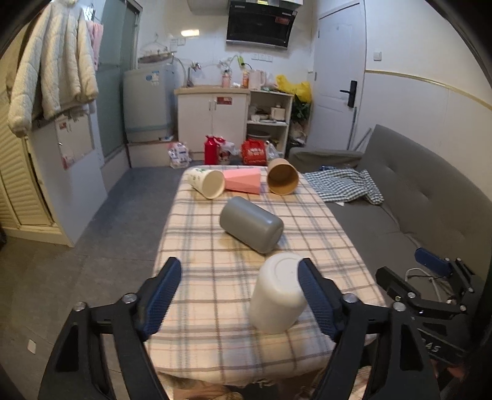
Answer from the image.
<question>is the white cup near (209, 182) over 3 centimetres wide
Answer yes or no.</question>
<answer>Yes.</answer>
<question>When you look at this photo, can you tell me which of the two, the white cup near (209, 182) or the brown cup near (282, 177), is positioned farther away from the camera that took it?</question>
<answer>My answer is the brown cup.</answer>
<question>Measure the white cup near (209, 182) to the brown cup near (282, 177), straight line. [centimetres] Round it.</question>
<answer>It comes to 23 centimetres.</answer>
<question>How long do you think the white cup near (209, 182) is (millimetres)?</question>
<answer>Somewhere around 97 millimetres.</answer>
